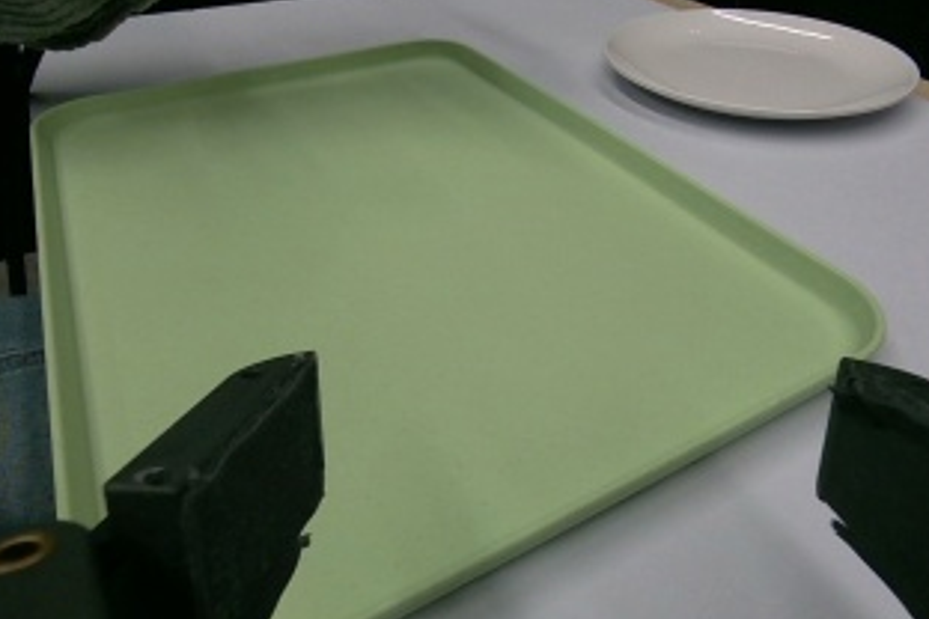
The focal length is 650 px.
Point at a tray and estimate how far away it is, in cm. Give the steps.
Position in the image: (400, 251)
Endpoints: (55, 454), (633, 146)
Apparent span = √((633 − 55)² + (454 − 146)²) = 655 px
Physical span ≈ 27.7 cm
Depth = focal length × physical span / apparent span = 650 × 27.7 / 655 = 27.5 cm
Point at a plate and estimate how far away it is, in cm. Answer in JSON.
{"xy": [766, 61], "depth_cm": 45.6}
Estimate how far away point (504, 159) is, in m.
0.35
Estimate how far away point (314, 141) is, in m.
0.37
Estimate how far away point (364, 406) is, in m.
0.22
